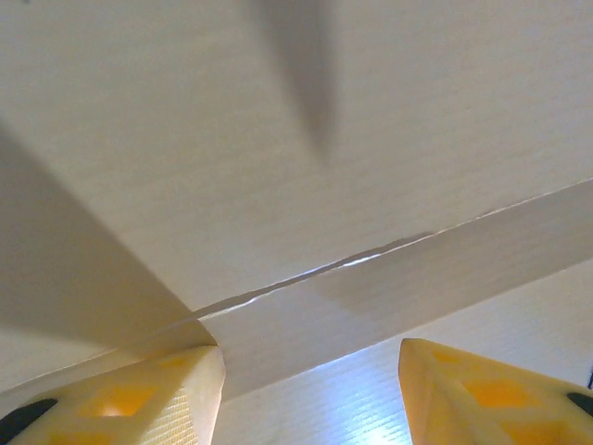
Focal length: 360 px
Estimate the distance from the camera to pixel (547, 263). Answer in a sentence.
The distance from the camera to pixel (547, 263) is 120 millimeters.
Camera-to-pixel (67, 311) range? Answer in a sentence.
From where the picture was taken, pixel (67, 311) is about 75 millimeters away.
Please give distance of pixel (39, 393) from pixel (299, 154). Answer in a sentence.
Measured point to point, pixel (39, 393) and pixel (299, 154) are 80 millimeters apart.
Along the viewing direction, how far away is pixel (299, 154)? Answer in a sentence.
The distance from the camera to pixel (299, 154) comes out to 75 millimeters.
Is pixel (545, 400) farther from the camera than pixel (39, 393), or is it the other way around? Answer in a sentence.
In this photo, of pixel (545, 400) and pixel (39, 393), the more distant one is pixel (39, 393).
